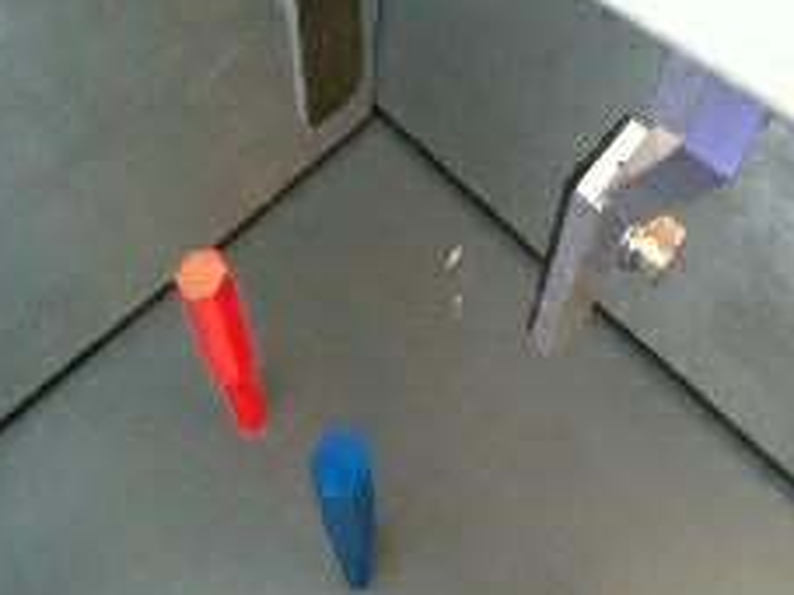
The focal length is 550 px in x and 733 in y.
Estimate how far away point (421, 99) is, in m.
0.413
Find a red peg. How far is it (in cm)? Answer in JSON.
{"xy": [204, 281], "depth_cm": 24.1}
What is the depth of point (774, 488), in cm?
30.3
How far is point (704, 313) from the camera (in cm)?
31.9
